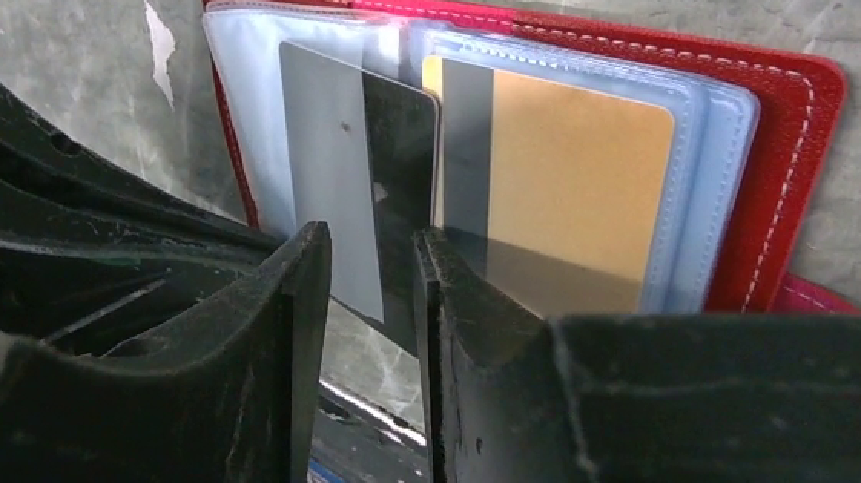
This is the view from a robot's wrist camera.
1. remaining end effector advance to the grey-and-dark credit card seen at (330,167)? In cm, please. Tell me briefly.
2.3 centimetres in the pointing direction.
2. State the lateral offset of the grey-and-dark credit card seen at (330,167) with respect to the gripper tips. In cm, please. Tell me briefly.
About 1.5 centimetres left.
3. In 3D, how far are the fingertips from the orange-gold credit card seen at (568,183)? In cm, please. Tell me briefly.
roughly 4.9 centimetres
